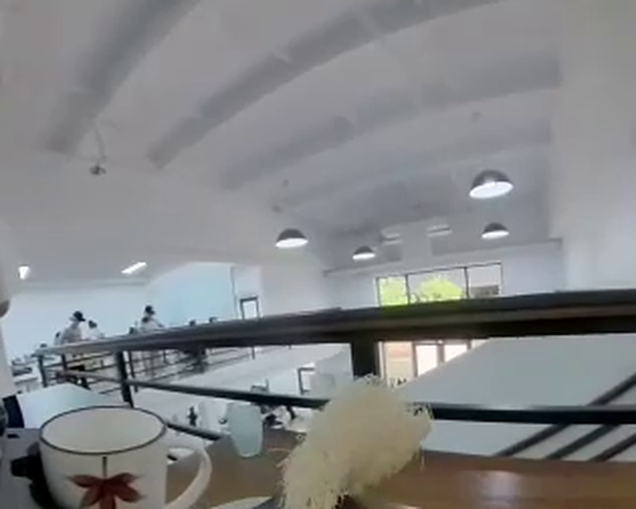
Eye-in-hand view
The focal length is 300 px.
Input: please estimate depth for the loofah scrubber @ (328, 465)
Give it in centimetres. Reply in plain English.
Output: In camera coordinates, the loofah scrubber @ (328, 465) has a depth of 8.3 centimetres.
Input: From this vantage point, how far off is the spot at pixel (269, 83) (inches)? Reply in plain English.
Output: The spot at pixel (269, 83) sits 126.5 inches from the camera.
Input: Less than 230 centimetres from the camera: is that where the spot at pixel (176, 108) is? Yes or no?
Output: no
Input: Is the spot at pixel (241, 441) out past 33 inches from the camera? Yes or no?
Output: no
